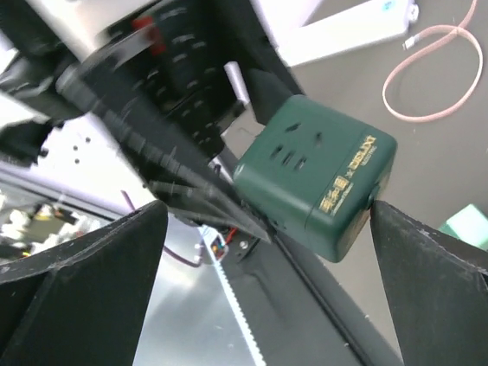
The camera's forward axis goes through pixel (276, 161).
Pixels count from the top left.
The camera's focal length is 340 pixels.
Assuming the axes x forward, y left, z up, what is the location of the power strip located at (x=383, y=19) in centimeters relative to the camera? 57.4, -18.2, 24.2
Assuming the axes x forward, y left, z up, what is the location of the dark green cube adapter in centimeters relative to the camera? 14.5, -1.6, -0.4
